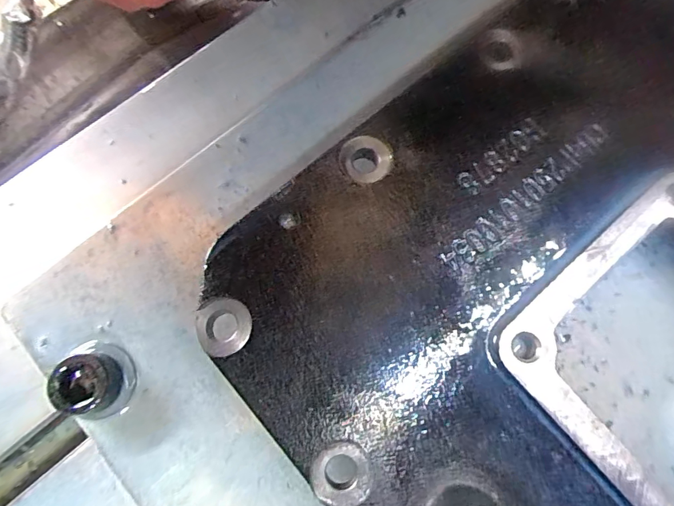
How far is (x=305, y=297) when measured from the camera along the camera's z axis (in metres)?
0.17

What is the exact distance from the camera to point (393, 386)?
16.6 centimetres

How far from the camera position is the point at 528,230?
180 mm

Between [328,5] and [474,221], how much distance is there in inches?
7.27

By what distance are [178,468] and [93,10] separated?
2.215 feet

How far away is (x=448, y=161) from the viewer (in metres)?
0.19

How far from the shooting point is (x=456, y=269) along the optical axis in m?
0.18

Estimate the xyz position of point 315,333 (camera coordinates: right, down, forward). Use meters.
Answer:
(-0.008, 0.030, 0.170)

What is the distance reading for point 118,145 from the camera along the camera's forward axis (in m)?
0.26

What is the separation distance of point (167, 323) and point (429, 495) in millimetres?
130

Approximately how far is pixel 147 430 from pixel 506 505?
0.14 metres

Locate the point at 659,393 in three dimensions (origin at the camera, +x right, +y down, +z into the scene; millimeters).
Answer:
(144, 63, 204)

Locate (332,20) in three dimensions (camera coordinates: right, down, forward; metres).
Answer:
(-0.003, -0.144, 0.282)

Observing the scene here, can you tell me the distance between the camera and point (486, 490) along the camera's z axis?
157 millimetres

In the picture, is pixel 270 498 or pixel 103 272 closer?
pixel 270 498

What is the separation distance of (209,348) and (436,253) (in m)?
0.09

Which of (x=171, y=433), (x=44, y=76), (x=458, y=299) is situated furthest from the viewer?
(x=44, y=76)

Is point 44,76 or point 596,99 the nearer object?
point 596,99

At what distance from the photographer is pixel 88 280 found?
0.21 meters

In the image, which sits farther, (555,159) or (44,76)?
(44,76)

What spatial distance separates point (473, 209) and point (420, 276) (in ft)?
0.12

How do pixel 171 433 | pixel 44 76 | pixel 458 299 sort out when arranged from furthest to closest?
pixel 44 76 > pixel 171 433 > pixel 458 299

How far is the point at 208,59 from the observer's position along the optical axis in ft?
0.88
